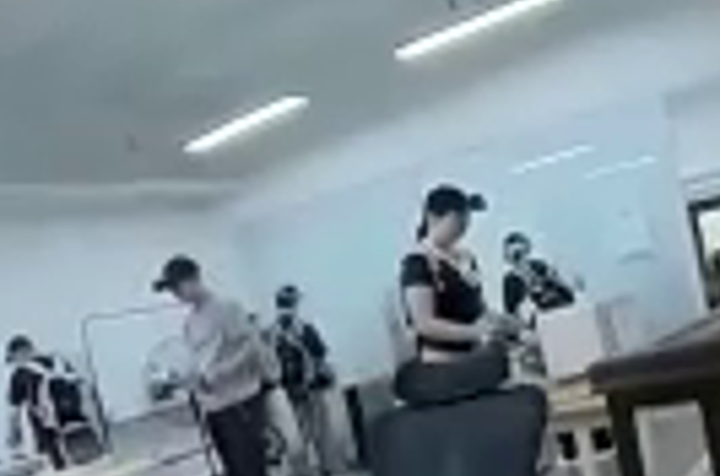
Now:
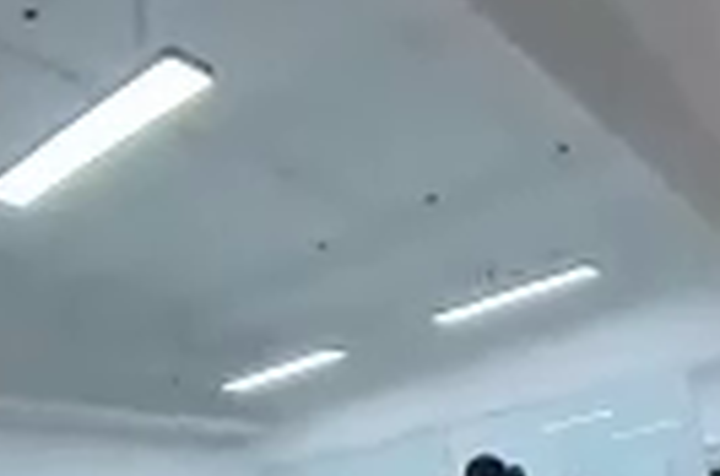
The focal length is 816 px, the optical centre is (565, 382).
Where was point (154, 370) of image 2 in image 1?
[108, 136]
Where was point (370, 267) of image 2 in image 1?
[325, 5]
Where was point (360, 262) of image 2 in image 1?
[312, 1]
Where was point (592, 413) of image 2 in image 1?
[568, 150]
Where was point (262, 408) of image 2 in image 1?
[226, 165]
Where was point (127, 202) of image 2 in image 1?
out of view
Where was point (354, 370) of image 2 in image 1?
[318, 117]
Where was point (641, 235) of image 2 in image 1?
out of view
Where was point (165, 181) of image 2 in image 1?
out of view
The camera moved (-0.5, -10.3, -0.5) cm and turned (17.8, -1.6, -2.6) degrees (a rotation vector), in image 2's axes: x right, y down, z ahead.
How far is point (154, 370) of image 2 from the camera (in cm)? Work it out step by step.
In image 1: (108, 136)
Lens distortion: too large to triangulate
Estimated depth ≈ 664.2 cm
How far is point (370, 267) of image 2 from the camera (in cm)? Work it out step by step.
In image 1: (325, 5)
Lens distortion: too large to triangulate
Estimated depth ≈ 659.7 cm
